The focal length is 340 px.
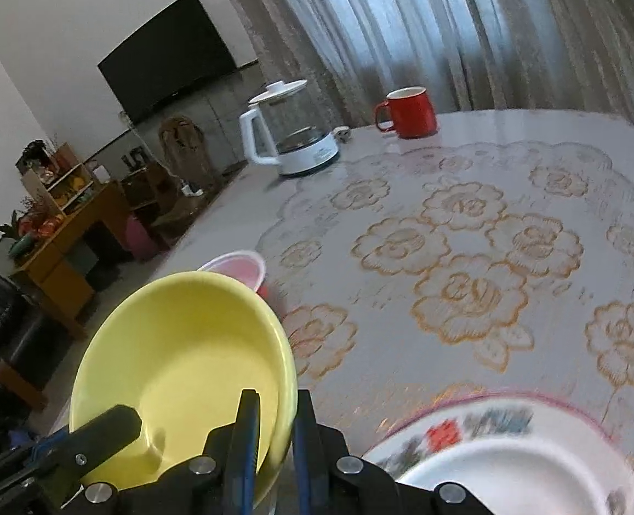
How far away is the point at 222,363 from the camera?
5.79 inches

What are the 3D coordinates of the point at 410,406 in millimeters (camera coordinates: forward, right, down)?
(224, 72, 107)

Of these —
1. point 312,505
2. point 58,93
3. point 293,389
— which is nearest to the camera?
point 312,505

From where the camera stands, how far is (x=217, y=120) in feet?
6.714

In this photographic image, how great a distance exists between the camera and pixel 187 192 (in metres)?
2.205

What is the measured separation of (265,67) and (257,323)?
1.909 m

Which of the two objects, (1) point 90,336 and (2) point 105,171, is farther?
(2) point 105,171

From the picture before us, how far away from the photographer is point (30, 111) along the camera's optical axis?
84.39 inches

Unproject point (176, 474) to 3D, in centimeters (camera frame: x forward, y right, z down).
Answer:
(6.4, -3.3, 5.2)

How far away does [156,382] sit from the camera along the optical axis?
0.151m

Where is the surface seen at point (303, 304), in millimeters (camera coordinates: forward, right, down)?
(350, -14, 50)

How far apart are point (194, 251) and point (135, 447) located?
17.65 inches

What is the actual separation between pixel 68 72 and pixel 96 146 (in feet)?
2.505

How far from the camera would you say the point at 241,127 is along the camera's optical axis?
571 mm

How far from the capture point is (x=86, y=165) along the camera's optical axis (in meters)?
2.500

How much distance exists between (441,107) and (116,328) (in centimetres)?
179.8

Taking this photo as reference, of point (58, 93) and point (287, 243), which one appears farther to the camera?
point (58, 93)

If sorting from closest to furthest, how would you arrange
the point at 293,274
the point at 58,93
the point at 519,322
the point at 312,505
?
the point at 312,505
the point at 519,322
the point at 293,274
the point at 58,93

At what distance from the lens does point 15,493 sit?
51 mm

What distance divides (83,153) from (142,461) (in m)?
3.240

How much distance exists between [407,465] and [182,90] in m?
2.315

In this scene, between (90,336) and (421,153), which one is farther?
(90,336)

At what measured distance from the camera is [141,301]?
14.2cm
